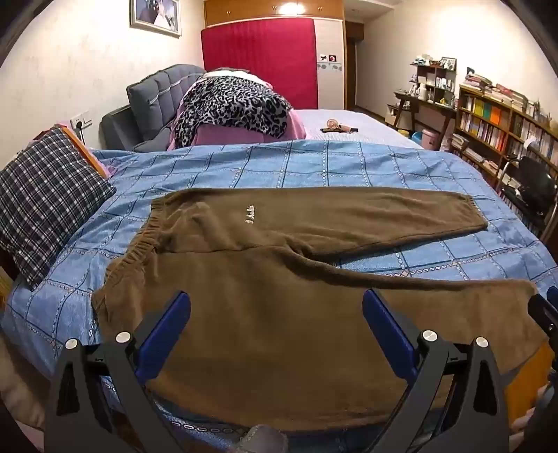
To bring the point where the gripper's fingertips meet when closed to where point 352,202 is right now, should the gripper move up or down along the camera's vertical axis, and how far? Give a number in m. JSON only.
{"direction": "up", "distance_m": 0.097}

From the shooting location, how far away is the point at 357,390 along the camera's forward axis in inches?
7.08

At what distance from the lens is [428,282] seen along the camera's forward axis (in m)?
0.271

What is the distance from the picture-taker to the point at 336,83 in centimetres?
313.4

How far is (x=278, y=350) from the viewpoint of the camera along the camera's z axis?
8.99 inches

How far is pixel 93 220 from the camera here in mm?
439

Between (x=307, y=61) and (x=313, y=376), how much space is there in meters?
3.765

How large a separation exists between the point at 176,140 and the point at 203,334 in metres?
1.242

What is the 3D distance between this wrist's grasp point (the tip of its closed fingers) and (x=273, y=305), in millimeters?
160

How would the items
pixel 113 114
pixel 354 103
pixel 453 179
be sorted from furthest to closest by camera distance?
1. pixel 354 103
2. pixel 113 114
3. pixel 453 179

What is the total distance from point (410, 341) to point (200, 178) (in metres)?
0.635

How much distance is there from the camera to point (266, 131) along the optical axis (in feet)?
3.403

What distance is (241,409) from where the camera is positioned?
16.9cm

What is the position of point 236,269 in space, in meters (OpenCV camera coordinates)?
(-0.061, 0.061, 0.324)

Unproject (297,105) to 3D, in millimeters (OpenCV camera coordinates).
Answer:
(344, -2021, 3067)

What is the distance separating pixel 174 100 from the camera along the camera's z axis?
1375 mm

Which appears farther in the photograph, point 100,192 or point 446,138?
point 446,138

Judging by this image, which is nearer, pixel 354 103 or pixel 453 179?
pixel 453 179

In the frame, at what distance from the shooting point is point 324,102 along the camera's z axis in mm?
3269

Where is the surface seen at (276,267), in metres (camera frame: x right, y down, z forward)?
(0.000, 0.058, 0.320)

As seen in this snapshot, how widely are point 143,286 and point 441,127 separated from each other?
3462mm

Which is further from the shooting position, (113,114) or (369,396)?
(113,114)

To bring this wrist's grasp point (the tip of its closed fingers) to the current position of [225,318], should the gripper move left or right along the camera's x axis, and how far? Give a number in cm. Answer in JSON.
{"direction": "left", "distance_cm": 6.7}

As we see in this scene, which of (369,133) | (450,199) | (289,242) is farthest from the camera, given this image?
(369,133)

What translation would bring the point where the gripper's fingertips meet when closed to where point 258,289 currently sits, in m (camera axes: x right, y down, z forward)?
(-0.025, 0.051, 0.165)

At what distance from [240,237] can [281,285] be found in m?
0.131

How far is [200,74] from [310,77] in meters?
1.794
